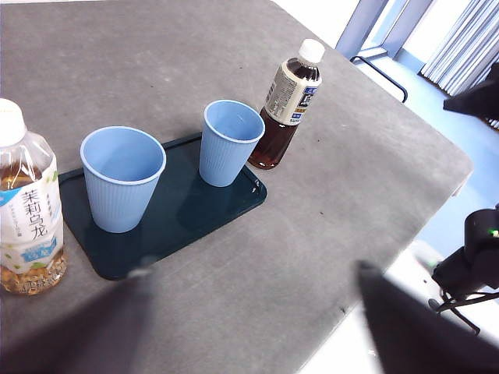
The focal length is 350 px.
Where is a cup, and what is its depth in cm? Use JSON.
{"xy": [123, 160], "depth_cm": 41.6}
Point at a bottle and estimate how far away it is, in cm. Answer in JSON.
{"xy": [33, 262], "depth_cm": 32.5}
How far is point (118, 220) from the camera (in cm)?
40.9
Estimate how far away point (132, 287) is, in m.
0.103
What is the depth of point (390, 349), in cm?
9.7
